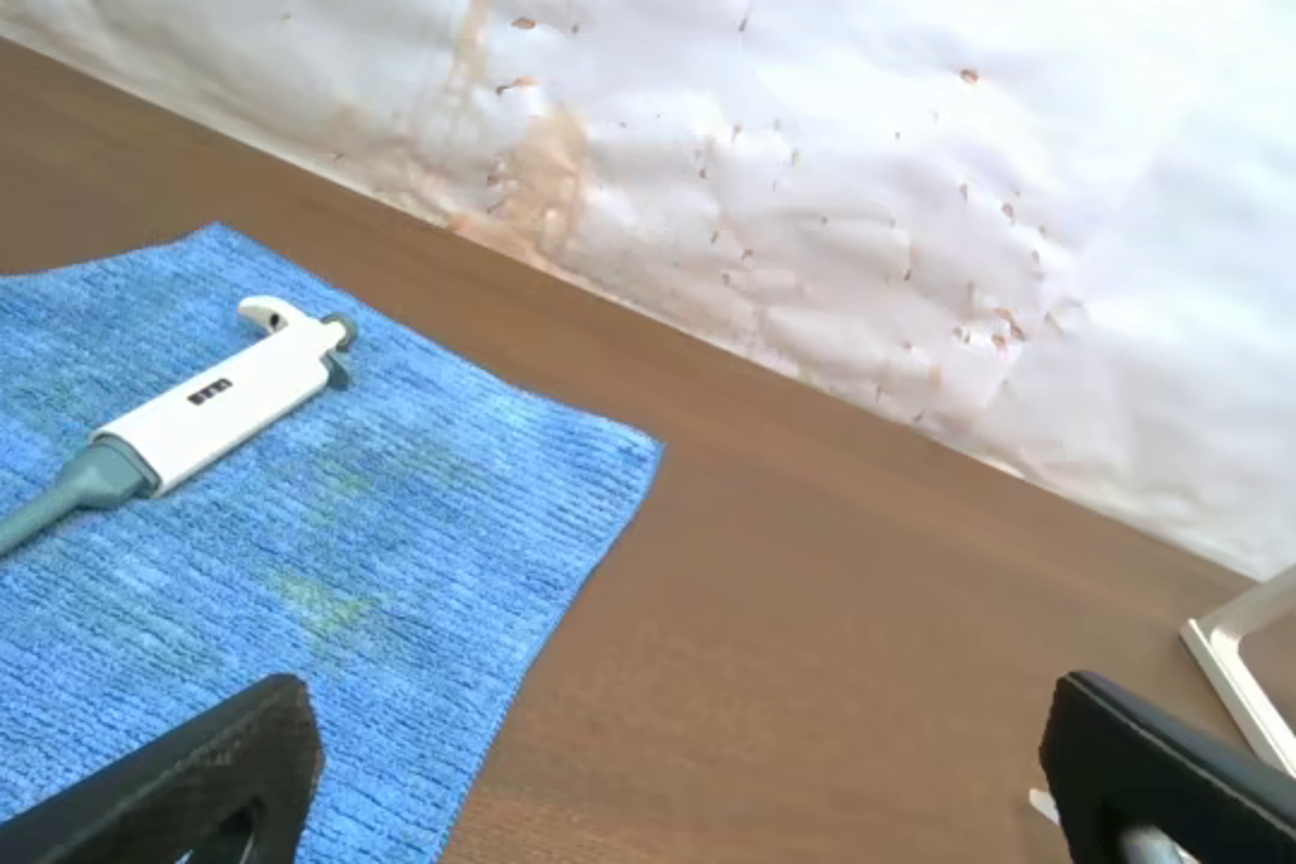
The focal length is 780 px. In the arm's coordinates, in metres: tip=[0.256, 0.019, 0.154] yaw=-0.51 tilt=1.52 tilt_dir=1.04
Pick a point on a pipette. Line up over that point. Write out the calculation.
Pipette: pixel (202, 421)
Where the gripper would land: below the image
Error right in the image ~ -0.152 m
Error up in the image ~ 0.194 m
Image right, in the arm's axes = (cos(yaw), sin(yaw)) = (cos(-0.51), sin(-0.51)) = (0.873, -0.488)
Image up, in the arm's axes = (-sin(yaw), cos(yaw)) = (0.488, 0.873)
Move = error right * image right + error up * image up = -0.152 * (0.873, -0.488) + 0.194 * (0.488, 0.873) = (-0.038, 0.244) m
Target = tip + move = (0.256, 0.019) + (-0.038, 0.244) = (0.218, 0.263) m
Distance to move = sqrt((-0.038)**2 + 0.244**2) = 0.247 m
Already lined up (within 0.02 m)? 0.247 >= 0.02, so no
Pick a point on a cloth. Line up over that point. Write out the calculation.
Cloth: pixel (368, 565)
Where the gripper would land: below the image
Error right in the image ~ -0.069 m
Error up in the image ~ 0.166 m
Image right, in the arm's axes = (cos(yaw), sin(yaw)) = (cos(-0.51), sin(-0.51)) = (0.873, -0.488)
Image up, in the arm's axes = (-sin(yaw), cos(yaw)) = (0.488, 0.873)
Move = error right * image right + error up * image up = -0.069 * (0.873, -0.488) + 0.166 * (0.488, 0.873) = (0.021, 0.179) m
Target = tip + move = (0.256, 0.019) + (0.021, 0.179) = (0.277, 0.198) m
Distance to move = sqrt(0.021**2 + 0.179**2) = 0.180 m
Already lined up (within 0.02 m)? 0.180 >= 0.02, so no
